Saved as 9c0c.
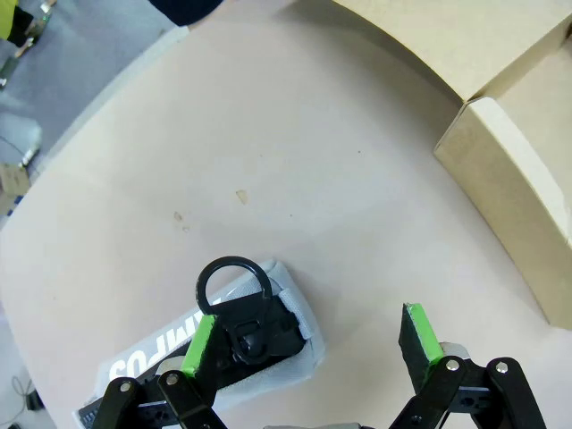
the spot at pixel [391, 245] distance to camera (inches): 9.3
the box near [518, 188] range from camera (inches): 6.0
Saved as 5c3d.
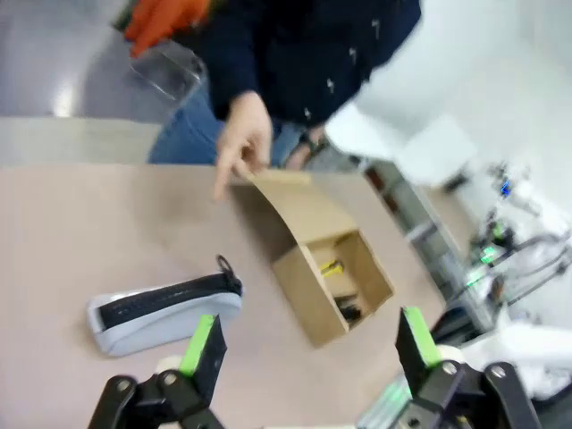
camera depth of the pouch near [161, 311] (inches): 13.7
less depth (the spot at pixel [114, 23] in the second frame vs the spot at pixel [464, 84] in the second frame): spot at pixel [114, 23] in the second frame
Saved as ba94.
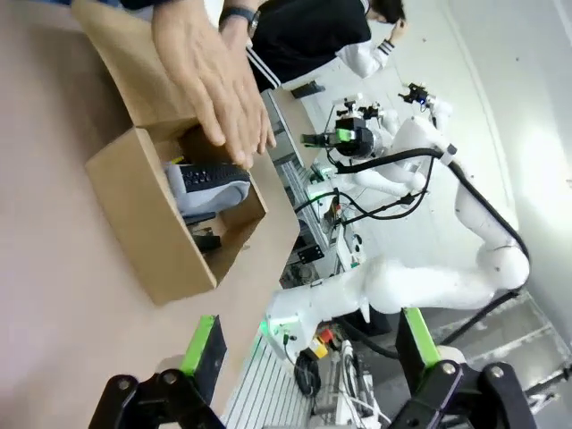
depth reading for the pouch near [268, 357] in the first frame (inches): 6.3
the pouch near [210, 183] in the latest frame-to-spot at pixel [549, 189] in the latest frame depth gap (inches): 68.1
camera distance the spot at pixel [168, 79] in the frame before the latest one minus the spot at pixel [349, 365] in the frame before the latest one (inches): 62.0
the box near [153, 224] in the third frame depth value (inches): 12.2
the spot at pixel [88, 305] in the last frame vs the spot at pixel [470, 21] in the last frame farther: spot at pixel [470, 21] in the last frame
